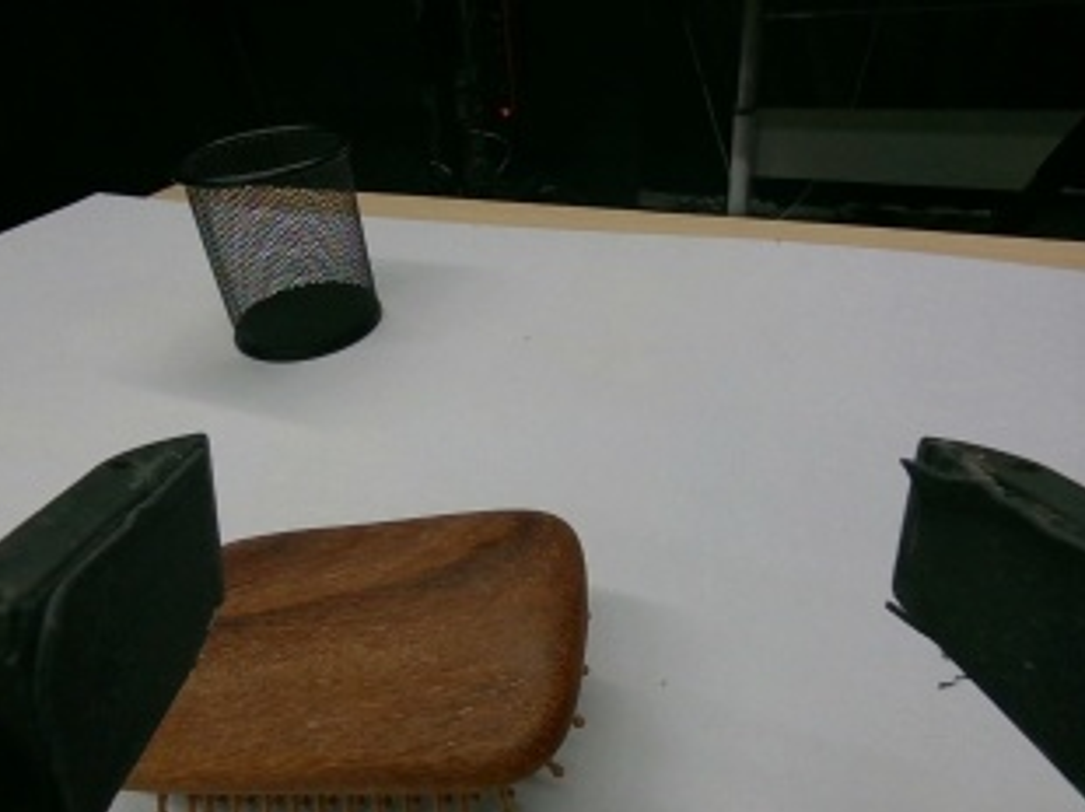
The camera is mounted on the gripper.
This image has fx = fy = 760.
Query: Determine the physical width of the cup at x=271, y=187. No need to be exact.
Result: 75 mm
Query: Compare the depth of the cup at x=271, y=187 and the brush at x=372, y=705; which is closer to the camera?
Result: the brush
Query: How long is the cup at x=271, y=187 in actual size? No need to be exact.
Result: 127 mm
Query: If I drew a straight line from the cup at x=271, y=187 to the brush at x=372, y=705, how long would it be? No need to be exact.
Result: 256 mm
